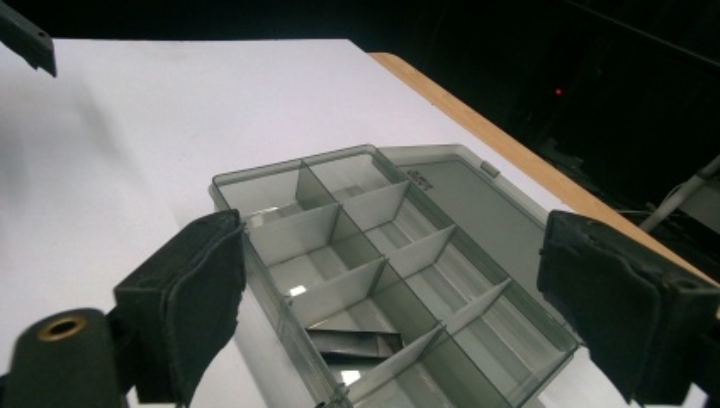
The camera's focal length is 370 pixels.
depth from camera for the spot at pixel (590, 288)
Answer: Roughly 77 mm
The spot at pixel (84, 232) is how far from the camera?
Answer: Roughly 224 mm
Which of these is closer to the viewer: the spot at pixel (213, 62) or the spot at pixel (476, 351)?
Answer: The spot at pixel (476, 351)
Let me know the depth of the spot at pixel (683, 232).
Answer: Roughly 1556 mm
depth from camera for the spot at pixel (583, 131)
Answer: Roughly 1744 mm
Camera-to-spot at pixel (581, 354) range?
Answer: Roughly 249 mm
